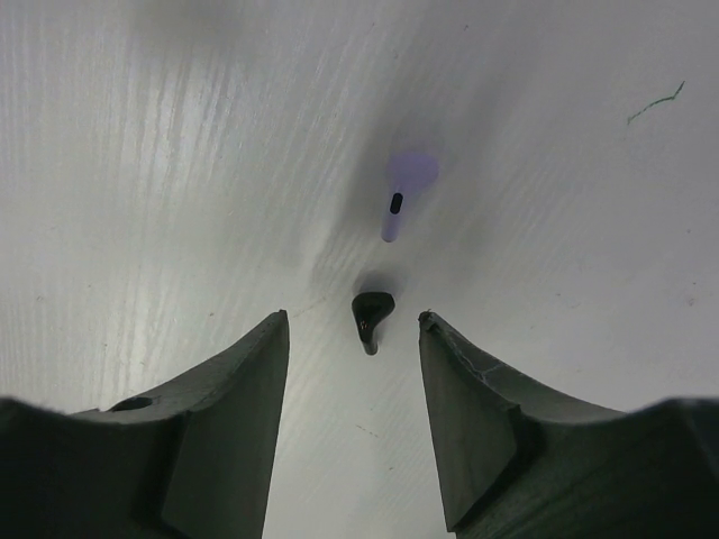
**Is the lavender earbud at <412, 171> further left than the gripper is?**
no

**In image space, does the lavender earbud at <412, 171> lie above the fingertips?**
yes

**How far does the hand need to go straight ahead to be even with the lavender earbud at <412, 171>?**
2.8cm

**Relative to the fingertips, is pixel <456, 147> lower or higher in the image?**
higher

